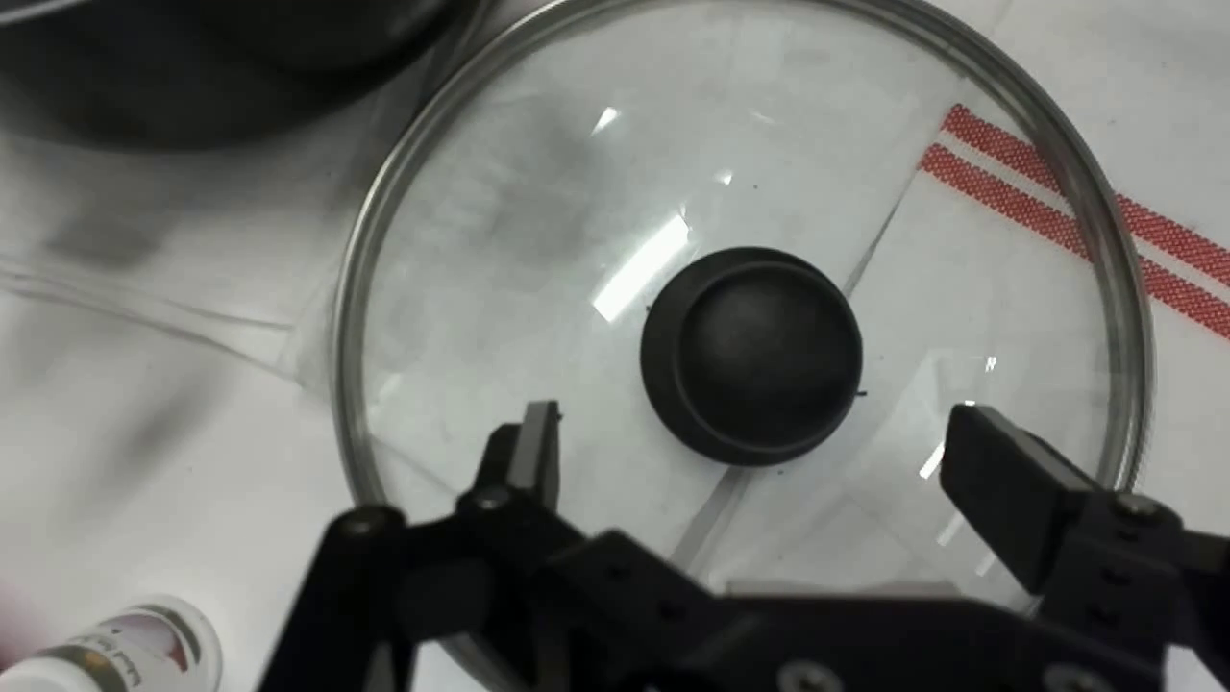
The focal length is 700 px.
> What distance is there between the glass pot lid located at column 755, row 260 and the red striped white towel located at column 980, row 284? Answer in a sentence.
It's about 8.5cm.
